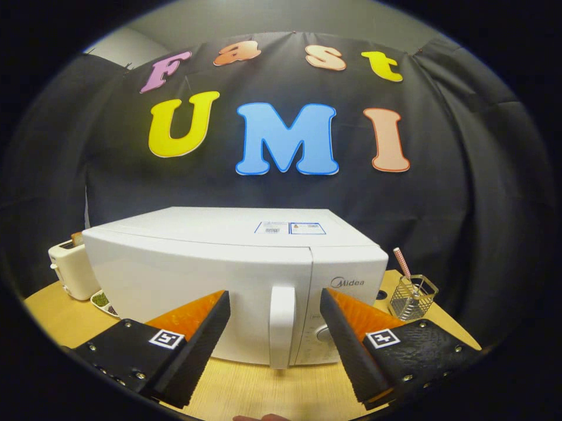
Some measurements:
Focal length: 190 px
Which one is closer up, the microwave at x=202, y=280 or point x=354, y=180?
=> Pretty sure it's the microwave at x=202, y=280.
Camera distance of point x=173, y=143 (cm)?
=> I'd estimate 60.9 centimeters.
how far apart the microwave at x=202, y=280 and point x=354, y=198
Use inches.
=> About 21.7 inches, straight-line.
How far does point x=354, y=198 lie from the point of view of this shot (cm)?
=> 59.5 centimeters, roughly.
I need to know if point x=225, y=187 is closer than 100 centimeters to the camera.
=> Yep.
